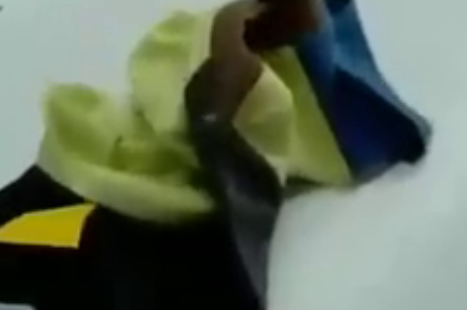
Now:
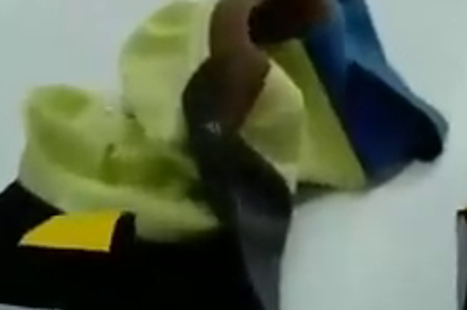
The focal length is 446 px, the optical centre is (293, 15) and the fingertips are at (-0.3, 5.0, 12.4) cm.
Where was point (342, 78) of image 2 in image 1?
[329, 83]
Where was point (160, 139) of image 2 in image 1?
[164, 131]
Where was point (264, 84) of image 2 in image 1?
[257, 85]
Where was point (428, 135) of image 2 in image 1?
[411, 137]
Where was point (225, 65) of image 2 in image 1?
[222, 67]
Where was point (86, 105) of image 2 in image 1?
[101, 101]
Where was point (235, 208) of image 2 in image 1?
[229, 193]
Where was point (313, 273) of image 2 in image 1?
[299, 259]
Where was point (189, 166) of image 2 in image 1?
[189, 155]
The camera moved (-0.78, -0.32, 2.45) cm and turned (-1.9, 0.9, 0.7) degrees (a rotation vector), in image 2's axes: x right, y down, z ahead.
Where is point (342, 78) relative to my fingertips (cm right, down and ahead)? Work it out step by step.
Same point in image 1: (329, 83)
Lens distortion: too large to triangulate
Depth ≈ 23.2 cm
Right of the camera = (x - centre x) * depth / focal length = (342 - 293) * 23.2 / 446 = 2.5 cm
Down from the camera = (y - centre y) * depth / focal length = (78 - 15) * 23.2 / 446 = 3.3 cm
From the fingertips = (right, down, depth) - fingertips = (2.5, 3.3, 23.2) - (-0.3, 5.0, 12.4) = (2.8, -1.7, 10.8) cm
Between the fingers? no
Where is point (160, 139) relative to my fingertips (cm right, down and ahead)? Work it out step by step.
Same point in image 1: (164, 131)
Lens distortion: noticeable, but triangulation still works here
With the camera's turn undone = (164, 131) rotated by (1.9, -0.9, -0.7) degrees = (159, 117)
Parallax in y = 117 - 139 = -22 px
Pixels from centre = 117 - 15 = 102 px
Depth = (focal length * move down - pixels from centre * move ahead) / parallax = (446 * (-0.32) - 102 * 2.45) / (-22) = (-142.72 - 249.9) / (-22) = -392.62 / (-22) = 17.8 cm
Right of the camera ≈ -5.7 cm
Down from the camera ≈ 5.3 cm
From the fingertips = (right, down, depth) - fingertips = (-5.7, 5.3, 17.8) - (-0.3, 5.0, 12.4) = (-5.4, 0.3, 5.4) cm
Between the fingers? no
